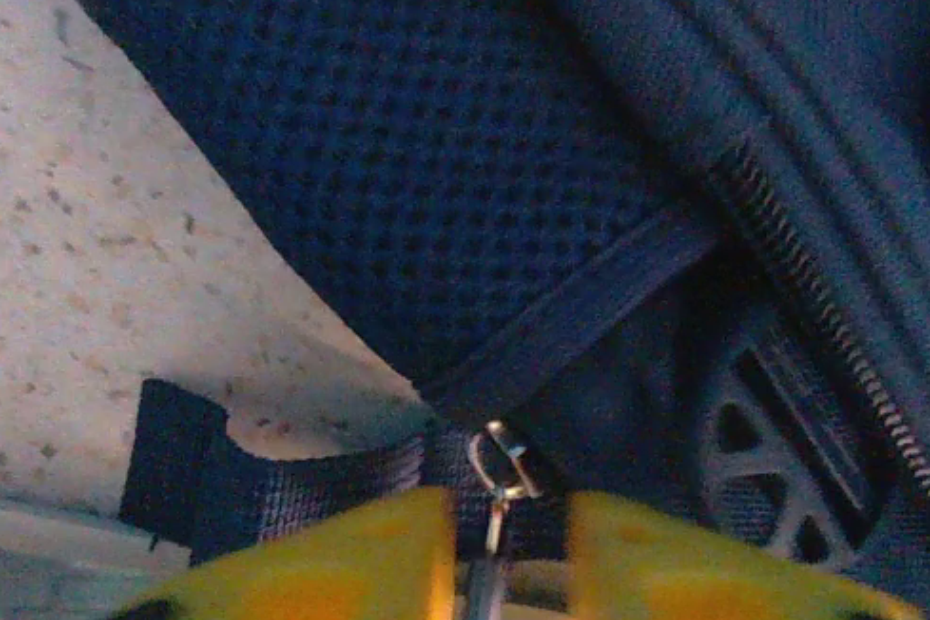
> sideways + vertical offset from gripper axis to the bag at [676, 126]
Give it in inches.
Move the gripper 0.7 in right and 1.9 in up.
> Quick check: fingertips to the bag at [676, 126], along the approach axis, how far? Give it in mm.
That'd be 14 mm.
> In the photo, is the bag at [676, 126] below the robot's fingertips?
No.
